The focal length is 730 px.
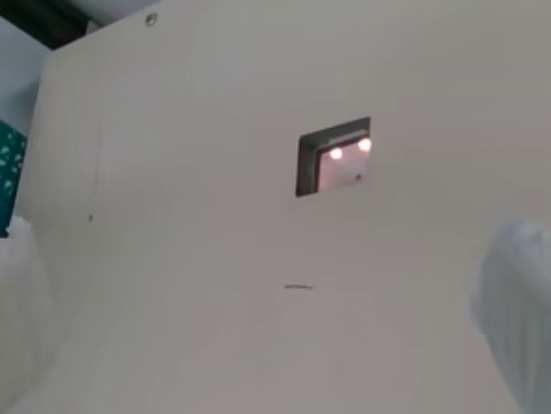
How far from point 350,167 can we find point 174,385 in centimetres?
21.2

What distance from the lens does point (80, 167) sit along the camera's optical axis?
724mm

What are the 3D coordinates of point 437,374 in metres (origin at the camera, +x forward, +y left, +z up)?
(0.426, -0.097, -0.101)

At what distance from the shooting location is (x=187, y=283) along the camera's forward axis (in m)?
0.580

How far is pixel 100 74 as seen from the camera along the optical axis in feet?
2.487

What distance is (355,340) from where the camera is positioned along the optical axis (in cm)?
46.8

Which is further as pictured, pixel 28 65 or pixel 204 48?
pixel 28 65

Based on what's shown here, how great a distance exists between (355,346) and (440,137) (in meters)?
0.150

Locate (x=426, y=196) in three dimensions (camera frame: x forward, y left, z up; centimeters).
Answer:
(47.7, -9.9, 0.6)

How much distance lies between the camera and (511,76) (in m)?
0.471

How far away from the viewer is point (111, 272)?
63.9 cm

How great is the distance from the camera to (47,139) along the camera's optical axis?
77.9cm

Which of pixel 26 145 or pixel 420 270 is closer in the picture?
pixel 420 270

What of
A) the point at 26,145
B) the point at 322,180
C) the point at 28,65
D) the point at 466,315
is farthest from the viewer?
the point at 28,65

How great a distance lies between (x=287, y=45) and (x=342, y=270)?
0.690 ft

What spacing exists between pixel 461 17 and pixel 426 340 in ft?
0.748

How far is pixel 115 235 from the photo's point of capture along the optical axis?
656 mm

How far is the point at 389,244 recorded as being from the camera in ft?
1.575

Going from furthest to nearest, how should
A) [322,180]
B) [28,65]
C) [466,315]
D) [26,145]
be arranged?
[28,65]
[26,145]
[322,180]
[466,315]

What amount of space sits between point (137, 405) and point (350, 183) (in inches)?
9.47

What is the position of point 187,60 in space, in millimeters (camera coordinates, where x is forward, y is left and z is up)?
(679, 79, 132)

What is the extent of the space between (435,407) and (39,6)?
0.610 m

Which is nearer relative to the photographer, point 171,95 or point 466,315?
point 466,315
